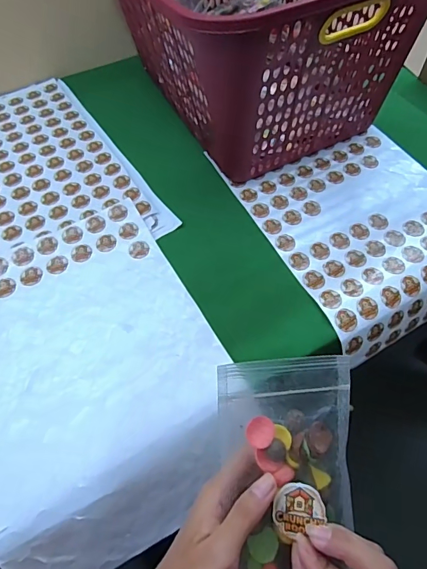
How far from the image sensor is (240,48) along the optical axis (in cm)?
44.8

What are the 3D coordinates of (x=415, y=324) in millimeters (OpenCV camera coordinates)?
(315, 61, 618)

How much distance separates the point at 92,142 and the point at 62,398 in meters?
0.481

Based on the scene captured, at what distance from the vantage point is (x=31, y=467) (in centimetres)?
49.2

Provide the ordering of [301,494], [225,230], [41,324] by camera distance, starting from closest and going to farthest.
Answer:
[301,494]
[41,324]
[225,230]

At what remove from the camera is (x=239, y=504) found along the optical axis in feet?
0.866

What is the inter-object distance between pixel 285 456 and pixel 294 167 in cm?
55.4

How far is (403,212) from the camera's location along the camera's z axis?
643 mm

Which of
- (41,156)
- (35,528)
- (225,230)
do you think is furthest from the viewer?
(41,156)

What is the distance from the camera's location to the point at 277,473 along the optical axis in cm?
27.4

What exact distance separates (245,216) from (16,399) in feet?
1.363

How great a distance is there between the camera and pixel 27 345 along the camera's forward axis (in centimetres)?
56.1

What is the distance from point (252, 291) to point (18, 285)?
1.131 ft

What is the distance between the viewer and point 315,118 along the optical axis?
62.2cm

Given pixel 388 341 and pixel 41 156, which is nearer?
pixel 388 341

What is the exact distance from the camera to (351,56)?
54.0 centimetres

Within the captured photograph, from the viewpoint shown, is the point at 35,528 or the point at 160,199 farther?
the point at 160,199

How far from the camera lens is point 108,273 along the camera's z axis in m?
0.613

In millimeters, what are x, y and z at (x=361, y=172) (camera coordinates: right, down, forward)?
(268, -203, 695)

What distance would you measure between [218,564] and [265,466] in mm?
59

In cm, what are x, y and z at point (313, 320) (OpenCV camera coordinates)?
(14.0, 4.8, 56.0)

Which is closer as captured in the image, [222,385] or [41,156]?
[222,385]

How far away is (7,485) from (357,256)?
1.772 ft
